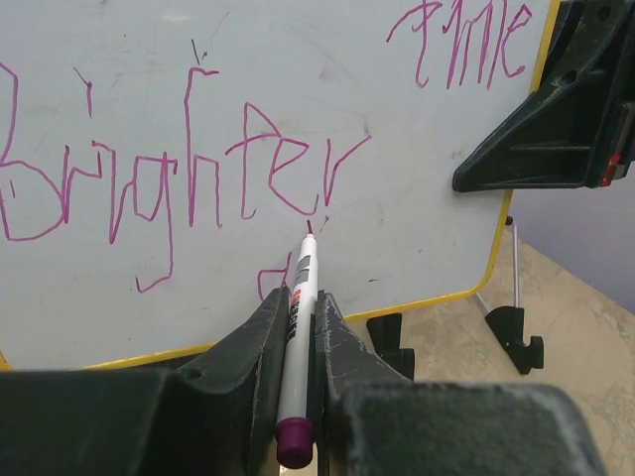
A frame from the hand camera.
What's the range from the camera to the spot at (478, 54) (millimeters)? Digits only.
198
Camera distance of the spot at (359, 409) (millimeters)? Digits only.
39
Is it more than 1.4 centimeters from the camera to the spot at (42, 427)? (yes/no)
yes
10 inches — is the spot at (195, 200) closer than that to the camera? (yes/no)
yes
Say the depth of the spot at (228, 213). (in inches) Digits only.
7.5
